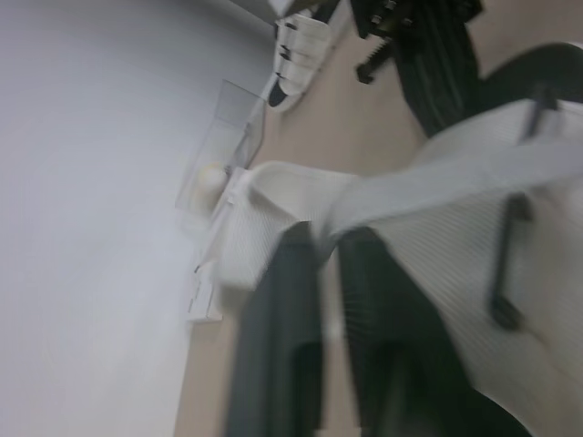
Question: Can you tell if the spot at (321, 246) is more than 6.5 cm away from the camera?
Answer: yes

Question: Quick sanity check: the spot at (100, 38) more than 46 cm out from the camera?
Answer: yes

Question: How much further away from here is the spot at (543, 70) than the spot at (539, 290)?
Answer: 2.7 cm

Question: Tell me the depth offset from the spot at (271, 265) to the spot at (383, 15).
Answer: 9.0 cm

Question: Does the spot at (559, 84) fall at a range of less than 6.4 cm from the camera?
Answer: no

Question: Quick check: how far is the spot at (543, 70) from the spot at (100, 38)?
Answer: 94.6 cm

